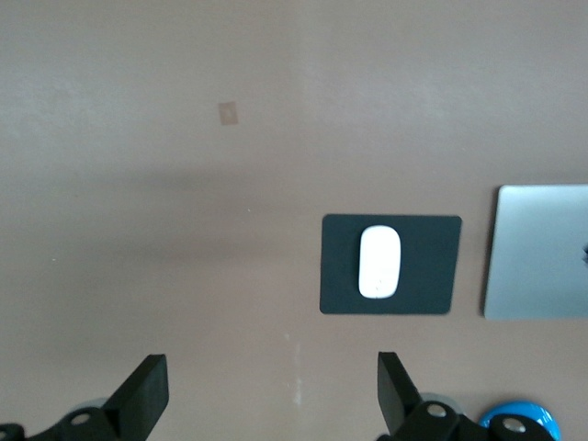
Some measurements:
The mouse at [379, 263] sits 53.3 centimeters from the camera.
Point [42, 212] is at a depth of 52.0 centimeters.
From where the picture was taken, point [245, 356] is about 58.7 centimeters away.
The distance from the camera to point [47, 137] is 49.1 centimeters.
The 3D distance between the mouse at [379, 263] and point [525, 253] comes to 22.2 centimeters.
